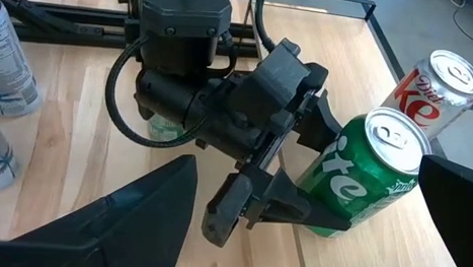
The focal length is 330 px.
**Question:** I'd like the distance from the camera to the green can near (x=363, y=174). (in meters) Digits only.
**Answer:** 0.221

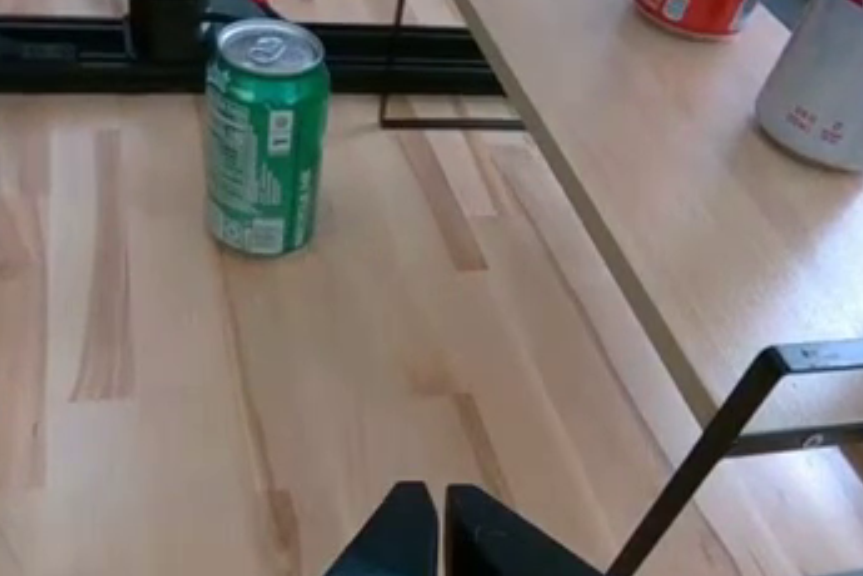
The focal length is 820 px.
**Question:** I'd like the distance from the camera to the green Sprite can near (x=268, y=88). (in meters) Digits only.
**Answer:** 0.404

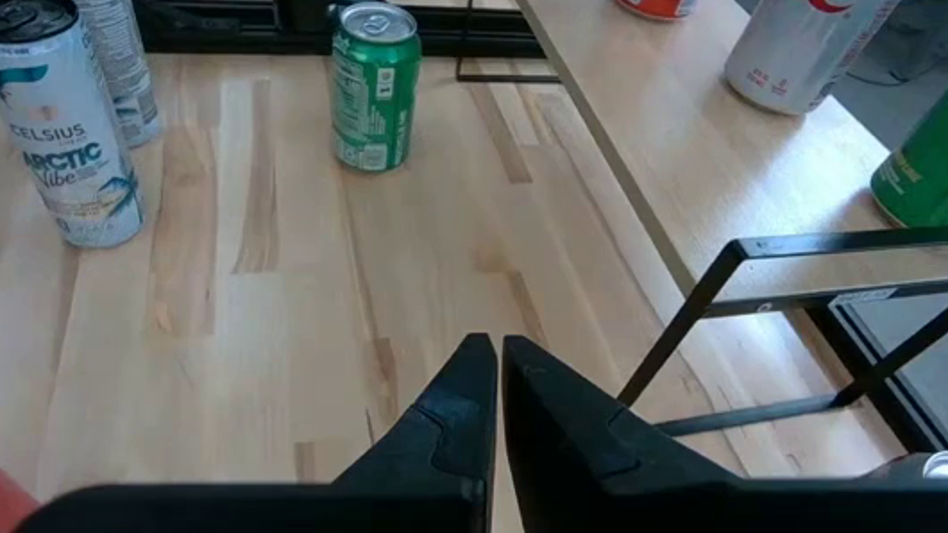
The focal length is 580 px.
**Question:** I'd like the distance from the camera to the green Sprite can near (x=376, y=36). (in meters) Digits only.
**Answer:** 0.403

